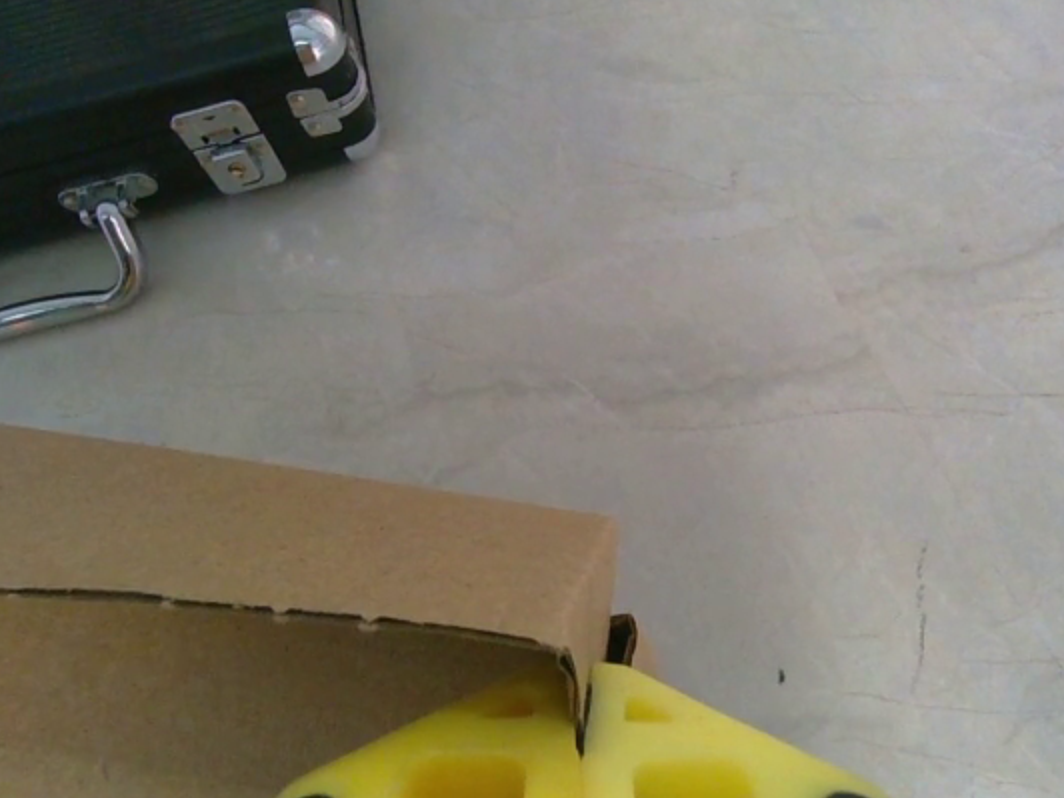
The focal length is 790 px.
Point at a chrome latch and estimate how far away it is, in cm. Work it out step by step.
Position in the image: (227, 143)
Edge pixels: (203, 109), (256, 189)
Size in the image = √((256 - 203)² + (189 - 109)²) = 96 px
Real size ≈ 3.6 cm
Depth = focal length × real size / size in the image = 790 × 3.6 / 96 = 29.6 cm
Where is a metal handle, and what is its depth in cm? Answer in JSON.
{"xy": [45, 313], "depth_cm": 29.8}
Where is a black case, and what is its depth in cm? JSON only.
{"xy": [173, 65], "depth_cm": 26.5}
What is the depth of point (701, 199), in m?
0.298
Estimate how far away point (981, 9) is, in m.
0.323
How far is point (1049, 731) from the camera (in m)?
0.214
